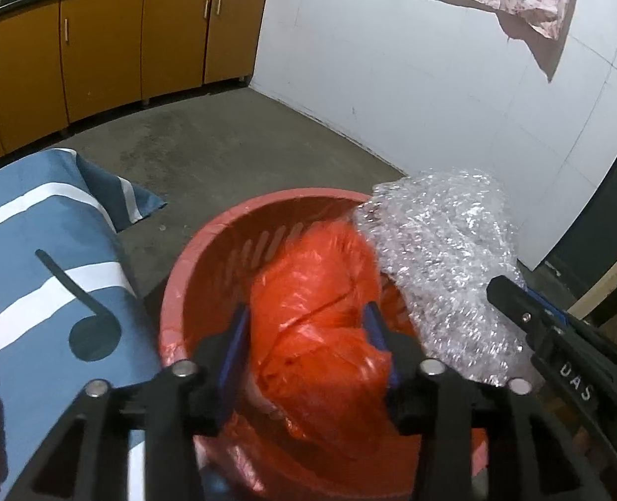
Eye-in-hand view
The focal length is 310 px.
What's the range from the camera to the spot at column 187, row 327? Roughly 176 millimetres from the viewpoint.
camera to the spot at column 377, row 399 longer than camera to the spot at column 195, row 156? No.
If you measured straight from the red basket at column 211, row 250 to the orange bag at column 310, row 309 with a ruler, what would you get? It's about 147 millimetres.
How far does the red basket at column 211, row 250 lie from the point of view of this shot? Looks like 224 millimetres.
Farther one, the orange bag at column 310, row 309 or the spot at column 242, row 153? The spot at column 242, row 153 sits farther back.
What depth would a depth sensor at the camera report for the spot at column 364, row 57? Around 1180 millimetres.
In this picture, how far from the camera is the spot at column 126, row 134? It's 1170 millimetres away.
Give the depth of the spot at column 127, row 52 relative to the camera. Around 1028 millimetres.
